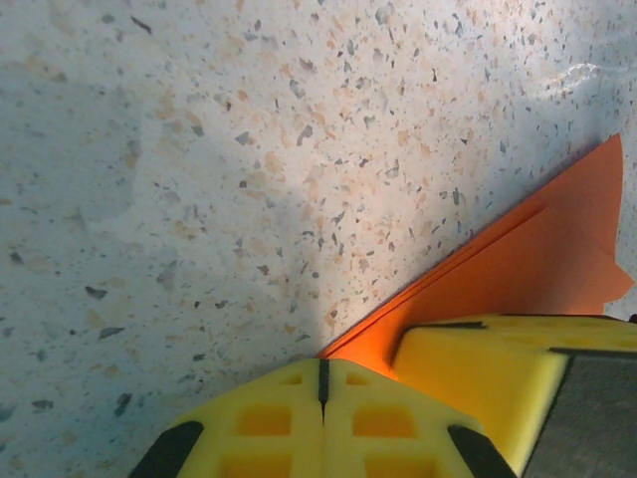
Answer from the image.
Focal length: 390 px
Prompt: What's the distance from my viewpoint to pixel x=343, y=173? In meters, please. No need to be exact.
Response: I'd estimate 0.09 m.

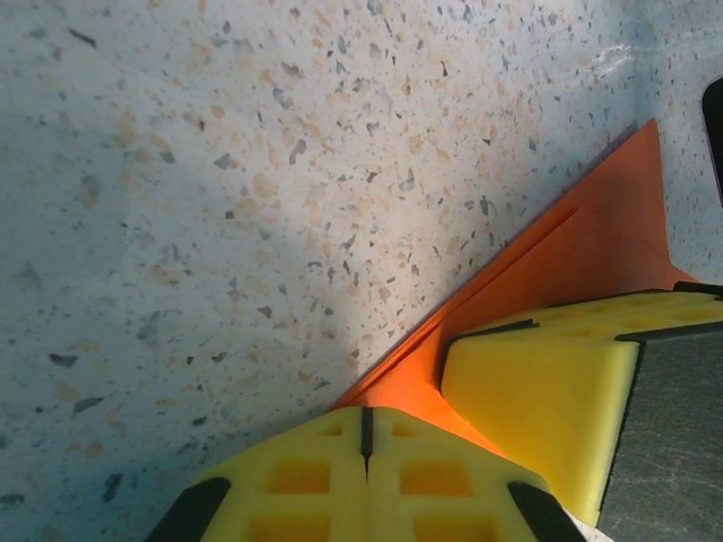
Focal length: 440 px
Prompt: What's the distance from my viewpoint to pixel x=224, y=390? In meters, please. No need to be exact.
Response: I'd estimate 0.08 m.

